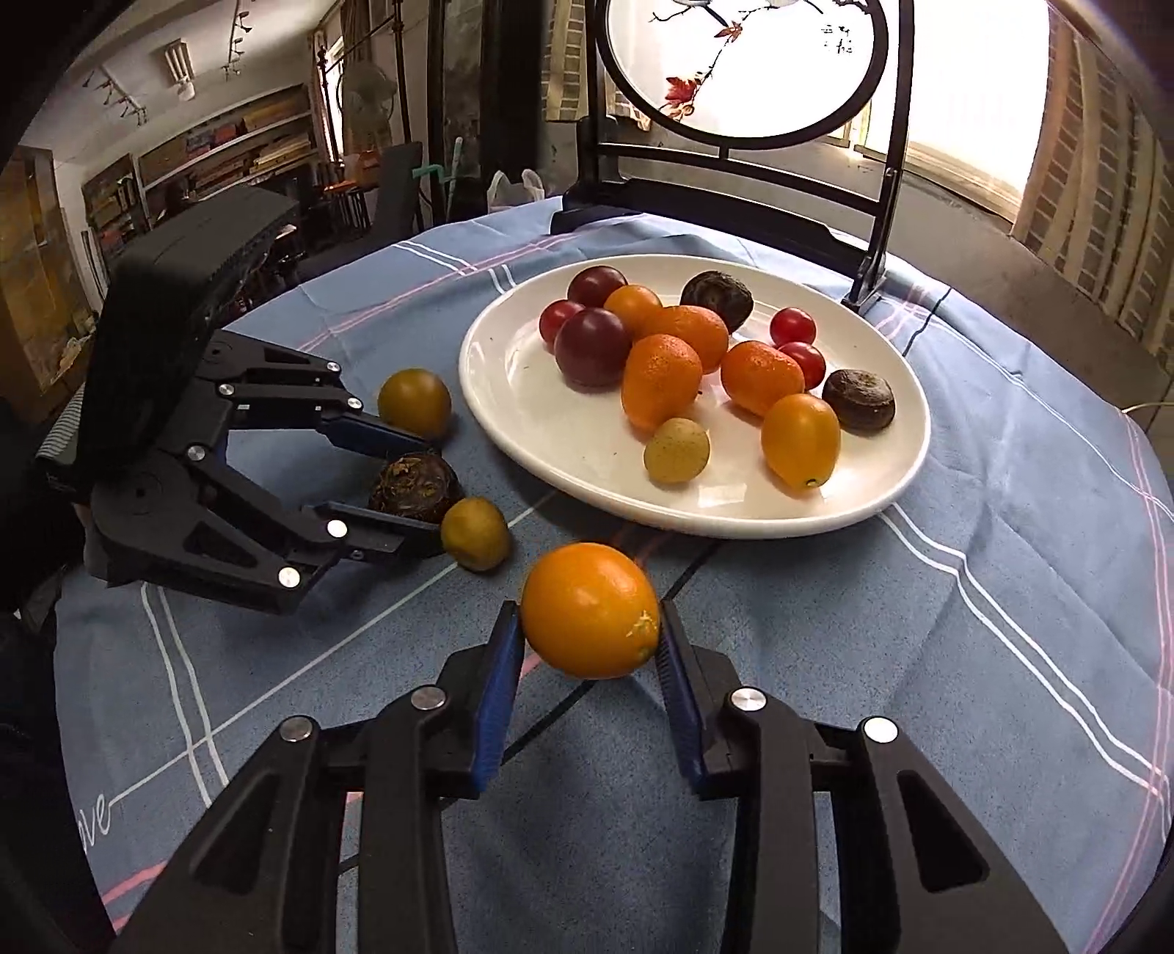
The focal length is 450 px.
est. distance the white plate near (577,442) to the yellow fruit near (475,534) (inches) ... 3
depth of the red tomato near (792,323) (inches) ... 10
the yellow fruit near (475,534) width (inches) ... 1
the yellow fruit near (475,534) range from camera (inches) ... 6
measured depth of the white plate (inches) ... 8
